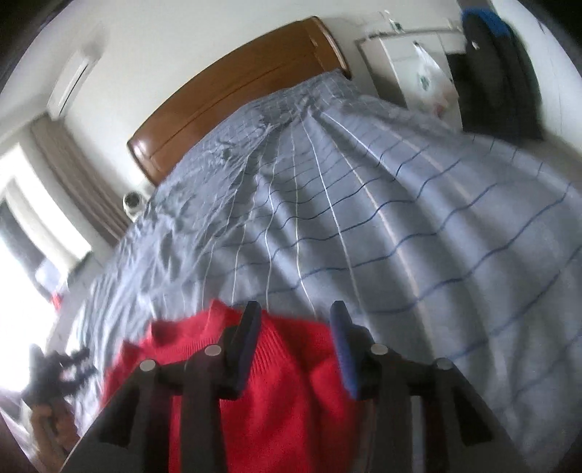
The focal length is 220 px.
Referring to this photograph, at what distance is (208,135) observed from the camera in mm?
1116

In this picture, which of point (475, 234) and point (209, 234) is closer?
point (475, 234)

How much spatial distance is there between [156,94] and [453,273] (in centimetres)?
200.6

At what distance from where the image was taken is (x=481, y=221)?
0.137 m

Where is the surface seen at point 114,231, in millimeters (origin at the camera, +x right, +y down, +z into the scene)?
(-1846, -185, 1736)

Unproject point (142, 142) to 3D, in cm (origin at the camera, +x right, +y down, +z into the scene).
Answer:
(-122.6, -86.1, 133.9)

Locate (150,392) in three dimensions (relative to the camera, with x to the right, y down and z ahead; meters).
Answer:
(-0.047, 0.046, 0.050)

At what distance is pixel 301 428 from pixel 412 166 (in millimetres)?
272

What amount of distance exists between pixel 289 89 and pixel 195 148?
0.652 m

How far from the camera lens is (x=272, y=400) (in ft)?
0.449

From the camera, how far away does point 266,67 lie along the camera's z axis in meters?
1.055

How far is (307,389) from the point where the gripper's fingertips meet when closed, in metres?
0.059

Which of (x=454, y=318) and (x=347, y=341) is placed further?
(x=454, y=318)

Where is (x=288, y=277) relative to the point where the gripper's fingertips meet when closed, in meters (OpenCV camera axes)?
(-0.007, -0.009, 0.090)

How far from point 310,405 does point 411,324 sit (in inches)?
3.47

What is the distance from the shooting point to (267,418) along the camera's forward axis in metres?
0.127

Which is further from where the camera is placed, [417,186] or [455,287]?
[417,186]

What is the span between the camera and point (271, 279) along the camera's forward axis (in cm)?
23.2

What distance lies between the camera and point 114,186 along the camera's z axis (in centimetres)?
171.7

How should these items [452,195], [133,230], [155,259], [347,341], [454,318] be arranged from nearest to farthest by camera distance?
[347,341] → [454,318] → [452,195] → [155,259] → [133,230]

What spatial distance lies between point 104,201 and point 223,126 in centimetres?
168.2

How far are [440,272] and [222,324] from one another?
0.198 m

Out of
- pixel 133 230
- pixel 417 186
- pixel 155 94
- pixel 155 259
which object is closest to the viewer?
pixel 417 186

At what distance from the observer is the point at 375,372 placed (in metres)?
0.069

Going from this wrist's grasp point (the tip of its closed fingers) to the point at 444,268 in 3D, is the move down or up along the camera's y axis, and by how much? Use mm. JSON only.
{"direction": "up", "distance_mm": 22}

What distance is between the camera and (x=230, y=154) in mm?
927

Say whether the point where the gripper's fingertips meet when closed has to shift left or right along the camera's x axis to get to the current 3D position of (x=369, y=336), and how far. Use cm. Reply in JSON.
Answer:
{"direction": "right", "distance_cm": 3.1}
